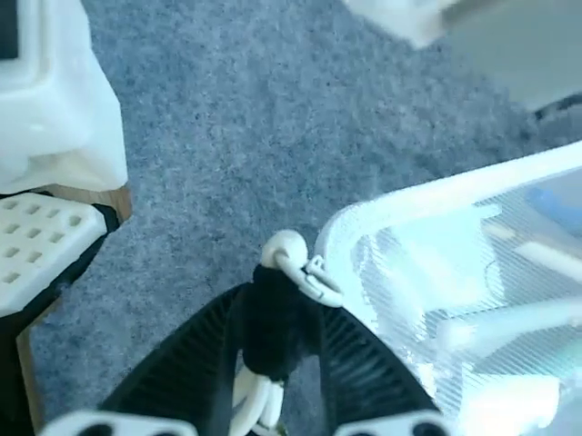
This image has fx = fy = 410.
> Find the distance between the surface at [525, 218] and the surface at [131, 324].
19.2 centimeters
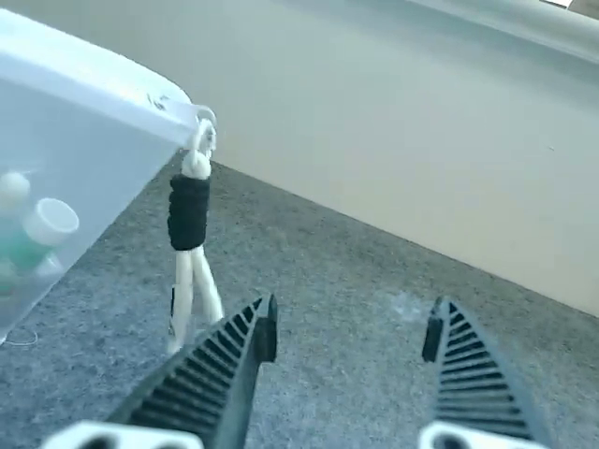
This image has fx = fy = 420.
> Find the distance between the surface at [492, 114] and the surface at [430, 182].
9.8 centimeters
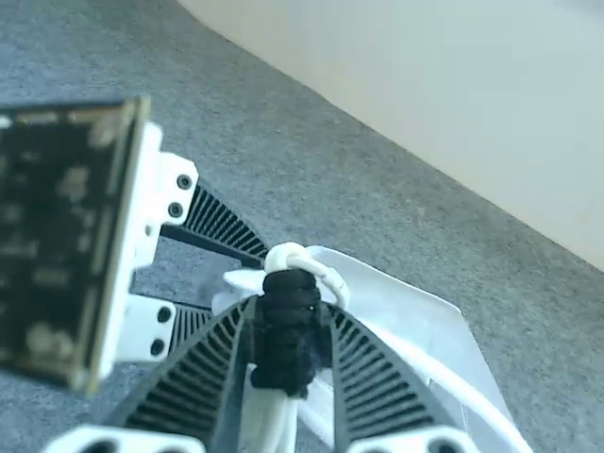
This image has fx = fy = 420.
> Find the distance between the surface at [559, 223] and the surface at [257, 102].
37.2 centimeters
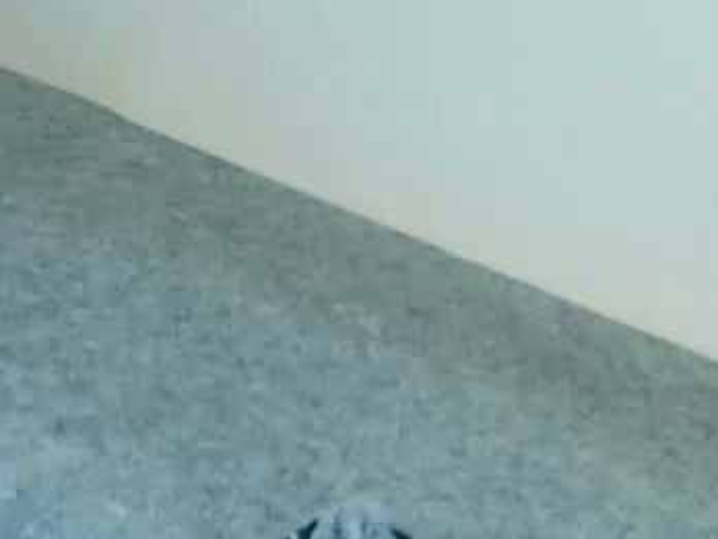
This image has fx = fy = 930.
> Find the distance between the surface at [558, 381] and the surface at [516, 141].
13.7 centimeters
